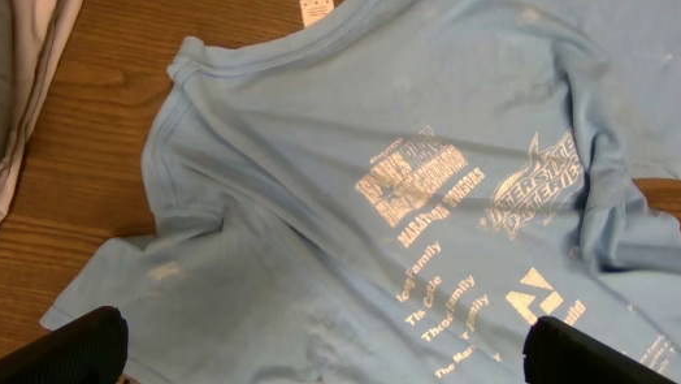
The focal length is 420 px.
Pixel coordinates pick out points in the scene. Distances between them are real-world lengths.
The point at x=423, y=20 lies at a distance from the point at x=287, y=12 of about 10.9 cm.
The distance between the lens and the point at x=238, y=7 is 32.3 cm.
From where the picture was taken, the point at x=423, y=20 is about 34.1 cm away.
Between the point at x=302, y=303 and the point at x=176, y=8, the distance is 25.1 cm.
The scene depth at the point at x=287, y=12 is 32.8 cm.
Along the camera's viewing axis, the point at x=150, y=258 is 32.1 cm out.
